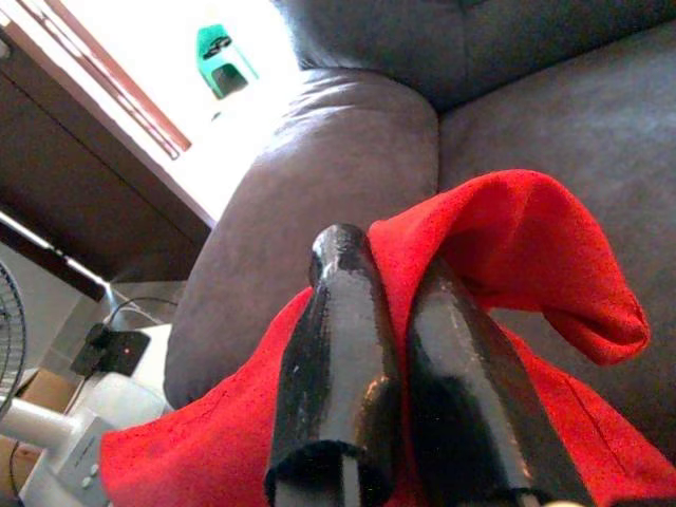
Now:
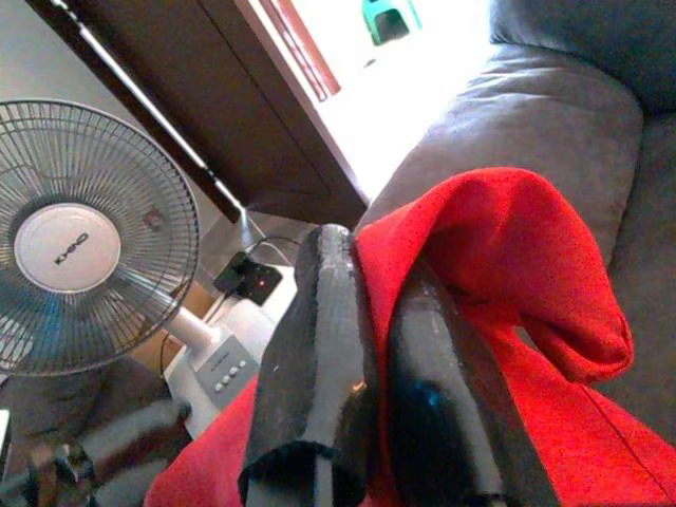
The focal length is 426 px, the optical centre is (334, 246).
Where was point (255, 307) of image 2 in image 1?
[122, 379]
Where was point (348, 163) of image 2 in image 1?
[206, 213]
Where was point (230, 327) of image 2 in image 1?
[94, 409]
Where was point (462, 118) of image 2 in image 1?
[282, 136]
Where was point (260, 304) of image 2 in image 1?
[129, 374]
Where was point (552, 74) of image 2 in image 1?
[354, 87]
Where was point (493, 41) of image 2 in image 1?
[302, 68]
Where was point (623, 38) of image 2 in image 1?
[402, 51]
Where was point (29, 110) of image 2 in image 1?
out of view
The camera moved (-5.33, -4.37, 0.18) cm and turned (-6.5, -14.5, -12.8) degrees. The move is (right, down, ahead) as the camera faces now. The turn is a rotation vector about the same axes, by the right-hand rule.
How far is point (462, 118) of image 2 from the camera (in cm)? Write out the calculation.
In image 1: (282, 136)
Lens distortion: small
Without the rotation = (282, 136) rotated by (6.5, 14.5, 12.8) degrees = (422, 85)
Parallax in x = 422 − 462 = -40 px
Pixels from centre = 422 − 334 = 88 px
Depth = (focal length × move right − pixels from centre × move ahead) / parallax = (426 × (-5.33) − 88 × 0.18) / (-40) = (-2270.58 − 15.84) / (-40) = -2286.42 / (-40) = 57.2 cm
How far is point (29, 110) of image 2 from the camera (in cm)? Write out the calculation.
In image 1: out of view, so can't triangulate
Depth ≈ 48.8 cm
